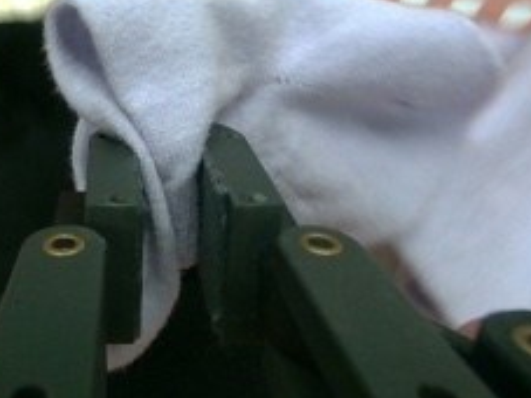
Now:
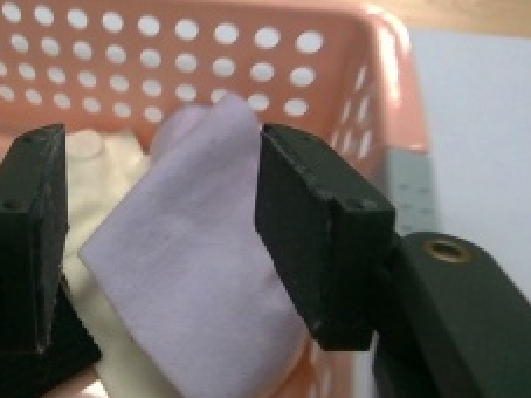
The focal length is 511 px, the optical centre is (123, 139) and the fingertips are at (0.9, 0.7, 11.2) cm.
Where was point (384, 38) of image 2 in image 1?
out of view
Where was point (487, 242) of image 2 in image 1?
out of view
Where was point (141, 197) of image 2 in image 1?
[467, 161]
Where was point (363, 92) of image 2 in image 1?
out of view
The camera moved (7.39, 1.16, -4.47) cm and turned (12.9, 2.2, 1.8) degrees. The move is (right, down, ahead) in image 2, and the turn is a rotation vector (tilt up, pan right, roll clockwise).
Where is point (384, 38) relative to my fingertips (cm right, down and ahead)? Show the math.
In image 1: out of view, so can't triangulate
Estimated depth ≈ 15.8 cm
Right of the camera ≈ 8.2 cm
Down from the camera ≈ -3.2 cm
From the fingertips = (right, down, depth) - fingertips = (8.2, -3.2, 15.8) - (0.9, 0.7, 11.2) = (7.3, -3.9, 4.6) cm
If I closed now, would that point be between the fingertips? no
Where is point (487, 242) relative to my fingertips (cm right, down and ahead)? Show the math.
In image 1: out of view, so can't triangulate
Estimated depth ≈ 19.7 cm
Right of the camera ≈ 14.2 cm
Down from the camera ≈ 4.0 cm
From the fingertips = (right, down, depth) - fingertips = (14.2, 4.0, 19.7) - (0.9, 0.7, 11.2) = (13.3, 3.3, 8.5) cm
If I closed now, would that point be between the fingertips? no
